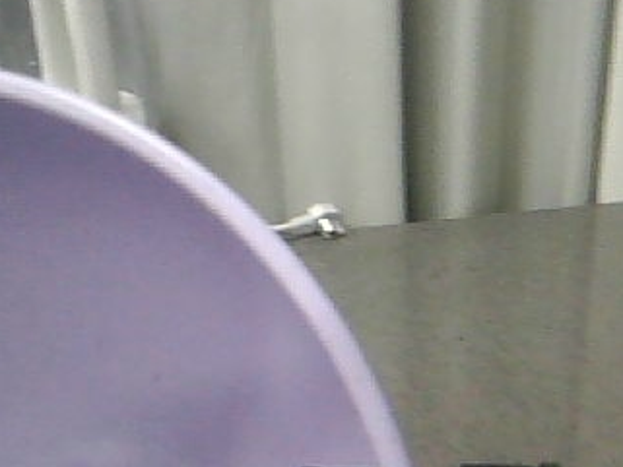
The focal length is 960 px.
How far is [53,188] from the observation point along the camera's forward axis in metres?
0.14

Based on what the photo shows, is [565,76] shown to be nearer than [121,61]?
No

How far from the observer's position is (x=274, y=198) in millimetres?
1070

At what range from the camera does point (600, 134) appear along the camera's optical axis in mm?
1084

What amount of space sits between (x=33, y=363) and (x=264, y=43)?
2.892 ft

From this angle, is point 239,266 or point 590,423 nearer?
point 239,266

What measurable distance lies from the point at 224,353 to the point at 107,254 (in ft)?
0.07

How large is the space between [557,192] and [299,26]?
354 millimetres

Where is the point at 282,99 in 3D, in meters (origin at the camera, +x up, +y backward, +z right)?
(0.141, -1.040, -0.029)

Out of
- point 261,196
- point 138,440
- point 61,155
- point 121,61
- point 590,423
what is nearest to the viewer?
point 61,155

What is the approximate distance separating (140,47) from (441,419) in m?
0.43

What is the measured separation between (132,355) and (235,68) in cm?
87.6

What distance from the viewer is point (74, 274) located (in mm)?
151

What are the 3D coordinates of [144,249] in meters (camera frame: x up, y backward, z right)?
(-0.002, -0.145, -0.024)

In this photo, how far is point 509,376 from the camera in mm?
781

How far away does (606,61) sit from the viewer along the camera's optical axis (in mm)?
1046

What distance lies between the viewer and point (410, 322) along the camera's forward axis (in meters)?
0.88

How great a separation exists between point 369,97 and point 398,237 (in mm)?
154

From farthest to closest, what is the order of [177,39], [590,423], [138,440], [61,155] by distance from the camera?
[177,39]
[590,423]
[138,440]
[61,155]

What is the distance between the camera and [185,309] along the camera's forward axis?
5.85 inches

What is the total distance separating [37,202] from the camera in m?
0.14

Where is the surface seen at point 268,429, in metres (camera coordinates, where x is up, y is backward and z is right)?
(-0.031, -0.150, -0.007)

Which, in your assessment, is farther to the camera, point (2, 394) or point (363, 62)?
point (363, 62)
